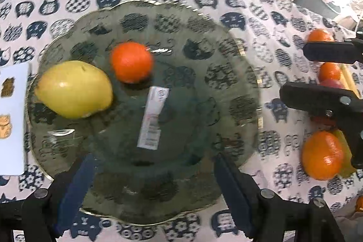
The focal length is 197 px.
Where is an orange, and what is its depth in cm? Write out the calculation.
Position in the image: (132, 62)
Opposite edges: (124, 42), (139, 81)
Size in pixels = sqrt((139 - 124)^2 + (81 - 42)^2) = 42 px
Real size: about 4.7 cm
Distance = focal length * real size / size in pixels = 197 * 4.7 / 42 = 22.0 cm
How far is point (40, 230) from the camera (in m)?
0.051
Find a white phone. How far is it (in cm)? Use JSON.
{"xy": [5, 122], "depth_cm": 20.4}
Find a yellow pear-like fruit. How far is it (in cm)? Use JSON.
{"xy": [74, 89], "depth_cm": 17.2}
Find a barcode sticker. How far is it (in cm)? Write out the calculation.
Position in the image: (152, 121)
Opposite edges: (146, 149), (158, 87)
Size in pixels = sqrt((158 - 146)^2 + (149 - 87)^2) = 63 px
Real size: about 7.5 cm
Distance = focal length * real size / size in pixels = 197 * 7.5 / 63 = 23.5 cm
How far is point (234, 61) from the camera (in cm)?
22.8
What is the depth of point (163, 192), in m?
0.188
